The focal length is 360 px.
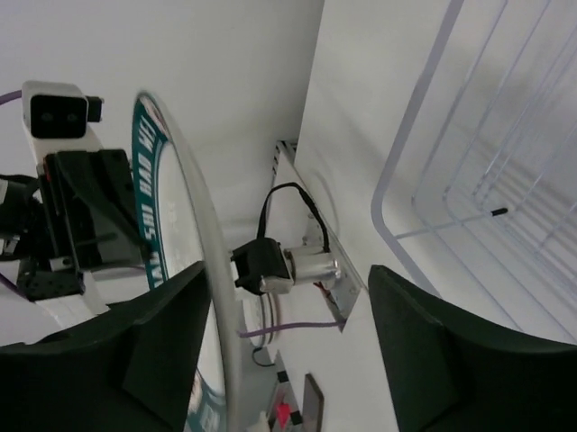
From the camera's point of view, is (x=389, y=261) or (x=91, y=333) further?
(x=389, y=261)

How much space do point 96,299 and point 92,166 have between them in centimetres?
27.5

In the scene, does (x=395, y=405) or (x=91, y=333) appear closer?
(x=91, y=333)

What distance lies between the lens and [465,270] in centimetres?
35.2

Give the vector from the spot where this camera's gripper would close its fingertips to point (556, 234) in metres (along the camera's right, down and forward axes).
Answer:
(0.204, -0.011, 0.121)

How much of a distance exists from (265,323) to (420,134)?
0.773 m

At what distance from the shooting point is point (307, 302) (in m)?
0.759

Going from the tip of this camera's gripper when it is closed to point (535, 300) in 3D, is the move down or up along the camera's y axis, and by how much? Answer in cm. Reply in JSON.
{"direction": "down", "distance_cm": 4.4}

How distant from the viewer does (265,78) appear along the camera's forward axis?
74.0 cm

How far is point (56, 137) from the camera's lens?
29.2cm

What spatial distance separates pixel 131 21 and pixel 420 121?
20.52 inches

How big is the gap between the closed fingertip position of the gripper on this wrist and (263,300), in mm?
893

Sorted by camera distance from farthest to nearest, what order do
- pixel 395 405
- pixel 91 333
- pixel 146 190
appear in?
1. pixel 146 190
2. pixel 395 405
3. pixel 91 333

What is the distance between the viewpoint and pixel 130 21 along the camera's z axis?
1.960 ft

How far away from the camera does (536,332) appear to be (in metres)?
0.291

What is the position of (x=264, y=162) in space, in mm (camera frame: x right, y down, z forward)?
(-76, -145, 886)

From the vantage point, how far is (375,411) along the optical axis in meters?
0.536

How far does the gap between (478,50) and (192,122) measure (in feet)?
1.931

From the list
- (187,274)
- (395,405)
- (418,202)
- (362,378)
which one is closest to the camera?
(395,405)

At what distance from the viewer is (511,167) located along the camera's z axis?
0.978 ft

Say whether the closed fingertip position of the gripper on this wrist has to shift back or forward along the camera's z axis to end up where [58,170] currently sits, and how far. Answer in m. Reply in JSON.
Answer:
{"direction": "forward", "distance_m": 0.129}

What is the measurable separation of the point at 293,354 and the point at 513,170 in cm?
71.8

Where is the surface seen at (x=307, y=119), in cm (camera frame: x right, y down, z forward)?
(2.4, -19.3, 67.7)

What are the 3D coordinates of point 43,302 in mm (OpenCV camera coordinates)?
(-302, 99, 421)

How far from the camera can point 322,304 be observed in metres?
0.687

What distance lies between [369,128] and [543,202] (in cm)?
25.7

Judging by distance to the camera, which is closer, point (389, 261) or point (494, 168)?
point (494, 168)
